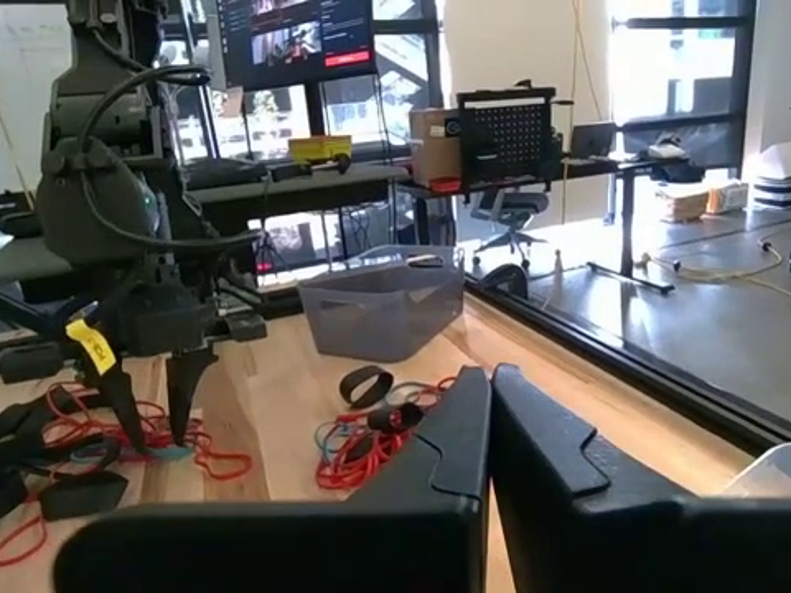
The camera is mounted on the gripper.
### Give the horizontal offset in the image from the fingertips to the yellow tag at (86, 336). Answer in a sentence.
The lateral shift required before the jaws line up with the yellow tag at (86, 336) is 25.7 centimeters to the left.

### Going 77 centimeters along the direction the fingers point: short of the grey basket at (386, 303) still? (yes/no)
No.

### how far is the yellow tag at (86, 336) in front of gripper along the direction its pointing
Answer in a sentence.
Depth-wise, along the approach, the yellow tag at (86, 336) lies in front of the fingers by 23.7 centimeters.

### Which way must you shift to be aligned with the grey basket at (386, 303): left or right? Answer in a sentence.
To bring the tool in line with the grey basket at (386, 303), nudge it left.

